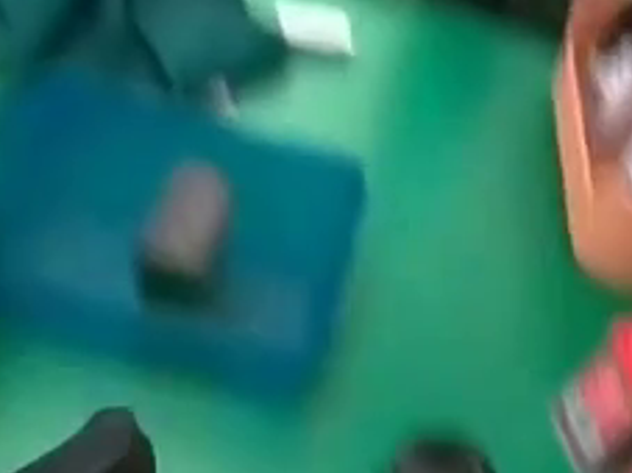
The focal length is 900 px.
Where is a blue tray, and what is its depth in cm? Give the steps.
Position in the image: (87, 146)
Edge pixels: (125, 358), (192, 108)
Size in the image = √((192 - 125)² + (358 - 108)²) = 259 px
True size ≈ 13.5 cm
Distance = focal length · true size / size in the image = 900 · 13.5 / 259 = 46.9 cm
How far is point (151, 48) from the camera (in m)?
0.557
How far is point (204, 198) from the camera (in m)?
0.418
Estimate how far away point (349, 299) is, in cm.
50.8
